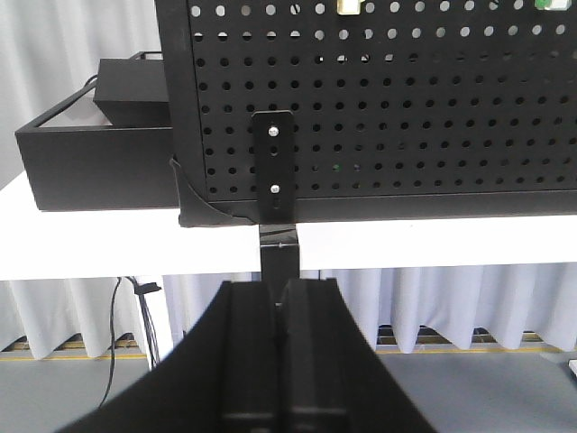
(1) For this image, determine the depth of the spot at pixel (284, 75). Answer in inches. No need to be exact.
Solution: The z-distance from the camera to the spot at pixel (284, 75) is 12in.
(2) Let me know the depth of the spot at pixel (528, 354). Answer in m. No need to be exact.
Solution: The z-distance from the camera to the spot at pixel (528, 354) is 1.36m.
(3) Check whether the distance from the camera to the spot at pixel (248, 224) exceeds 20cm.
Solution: yes
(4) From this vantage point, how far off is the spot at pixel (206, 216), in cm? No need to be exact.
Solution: The distance between the lens and the spot at pixel (206, 216) is 36cm.
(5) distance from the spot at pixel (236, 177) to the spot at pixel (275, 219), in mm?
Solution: Straight-line distance, the spot at pixel (236, 177) to the spot at pixel (275, 219): 46mm.
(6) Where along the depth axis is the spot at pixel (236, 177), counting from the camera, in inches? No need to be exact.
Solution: In camera coordinates, the spot at pixel (236, 177) has a depth of 13in.
